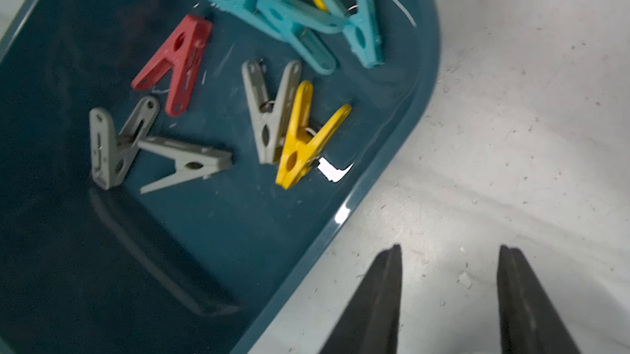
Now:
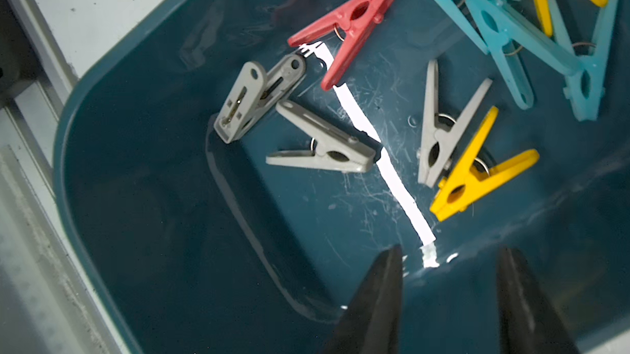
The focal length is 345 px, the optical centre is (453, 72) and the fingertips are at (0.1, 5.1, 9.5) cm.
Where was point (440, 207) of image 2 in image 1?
[283, 176]
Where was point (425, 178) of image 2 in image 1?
[265, 157]
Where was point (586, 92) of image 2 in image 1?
[363, 44]
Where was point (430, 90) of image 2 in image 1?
[249, 85]
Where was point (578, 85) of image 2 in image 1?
[355, 40]
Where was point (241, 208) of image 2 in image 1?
[140, 246]
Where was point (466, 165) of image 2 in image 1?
[293, 134]
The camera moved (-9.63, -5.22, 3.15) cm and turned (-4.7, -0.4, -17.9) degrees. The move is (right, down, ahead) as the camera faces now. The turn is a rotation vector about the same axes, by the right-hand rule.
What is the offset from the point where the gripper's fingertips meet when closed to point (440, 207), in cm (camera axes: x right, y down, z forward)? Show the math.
Same point in image 1: (283, 176)
Lens distortion: small
Corrected for the turn = (283, 176) rotated by (4.7, 0.4, 17.9) degrees = (269, 91)
Shift in x = 269 - 440 = -171 px
Pixels from centre = 269 - 453 = -184 px
Depth = (focal length * move right - pixels from centre * move ahead) / shift = (345 * (-9.63) - (-184) * 3.15) / (-171) = (-3322.35 - (-579.6)) / (-171) = -2742.75 / (-171) = 16.0 cm
Right of the camera ~ -0.6 cm
Down from the camera ~ 5.9 cm
From the fingertips = (right, down, depth) - fingertips = (-0.6, 5.9, 16.0) - (0.1, 5.1, 9.5) = (-0.7, 0.8, 6.5) cm
Between the fingers? no
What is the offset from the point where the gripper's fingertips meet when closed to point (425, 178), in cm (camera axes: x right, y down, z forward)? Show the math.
Same point in image 1: (265, 157)
Lens distortion: small
Corrected for the turn = (265, 157) rotated by (4.7, 0.4, 17.9) degrees = (257, 67)
Shift in x = 257 - 425 = -168 px
Pixels from centre = 257 - 453 = -196 px
Depth = (focal length * move right - pixels from centre * move ahead) / shift = (345 * (-9.63) - (-196) * 3.15) / (-168) = (-3322.35 - (-617.4)) / (-168) = -2704.95 / (-168) = 16.1 cm
Right of the camera ~ -1.3 cm
Down from the camera ~ 4.6 cm
From the fingertips = (right, down, depth) - fingertips = (-1.3, 4.6, 16.1) - (0.1, 5.1, 9.5) = (-1.4, -0.5, 6.6) cm
Between the fingers? no
